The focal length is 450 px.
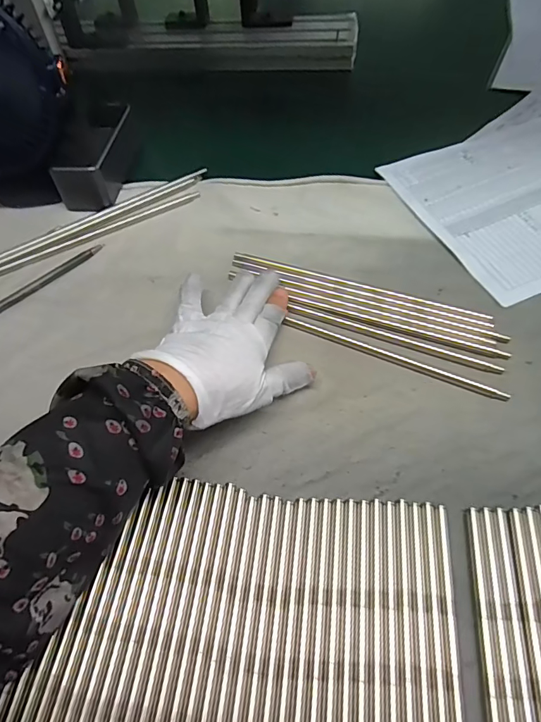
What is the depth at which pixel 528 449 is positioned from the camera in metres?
0.303

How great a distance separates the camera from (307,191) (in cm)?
46.4

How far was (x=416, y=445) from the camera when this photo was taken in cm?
30.9

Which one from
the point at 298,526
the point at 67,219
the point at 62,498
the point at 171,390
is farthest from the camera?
the point at 67,219

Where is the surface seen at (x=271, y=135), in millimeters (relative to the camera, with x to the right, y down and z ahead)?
(2, -373, 738)

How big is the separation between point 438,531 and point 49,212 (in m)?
0.473

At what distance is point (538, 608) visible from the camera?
0.247m

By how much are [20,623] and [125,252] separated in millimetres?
325

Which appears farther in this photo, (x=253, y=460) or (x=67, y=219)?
(x=67, y=219)

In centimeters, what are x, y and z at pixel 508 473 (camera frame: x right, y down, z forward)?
(15.4, 7.3, 29.3)

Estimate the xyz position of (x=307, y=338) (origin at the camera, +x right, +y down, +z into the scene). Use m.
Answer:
(0.029, -0.018, 0.357)

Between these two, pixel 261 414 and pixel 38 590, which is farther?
pixel 261 414

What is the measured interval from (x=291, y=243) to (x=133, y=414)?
25.8 cm

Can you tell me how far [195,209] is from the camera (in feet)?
1.540

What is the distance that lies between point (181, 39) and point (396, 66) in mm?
356

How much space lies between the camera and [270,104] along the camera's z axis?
71.1 cm

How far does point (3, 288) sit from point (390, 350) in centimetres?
35.9

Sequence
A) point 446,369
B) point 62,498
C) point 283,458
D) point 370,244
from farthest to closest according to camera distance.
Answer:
point 370,244
point 446,369
point 283,458
point 62,498

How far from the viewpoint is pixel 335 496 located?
0.950ft

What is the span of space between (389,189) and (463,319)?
174 mm

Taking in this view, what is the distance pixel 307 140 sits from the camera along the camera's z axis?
75.4cm

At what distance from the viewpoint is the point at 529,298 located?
0.375m
